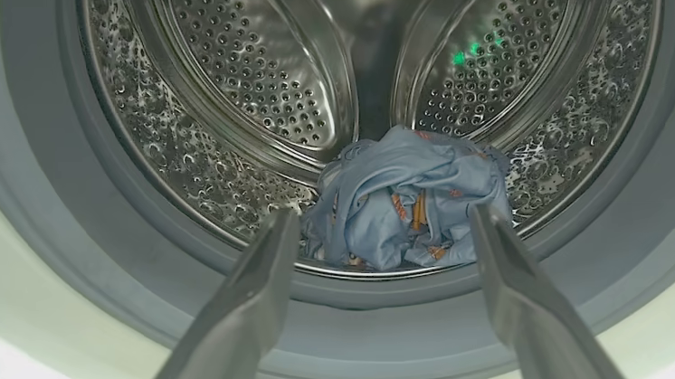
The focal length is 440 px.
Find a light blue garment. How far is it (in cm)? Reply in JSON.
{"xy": [373, 182], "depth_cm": 26.3}
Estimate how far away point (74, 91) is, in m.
0.17
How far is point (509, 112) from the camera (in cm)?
46.6
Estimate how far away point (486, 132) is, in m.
0.47
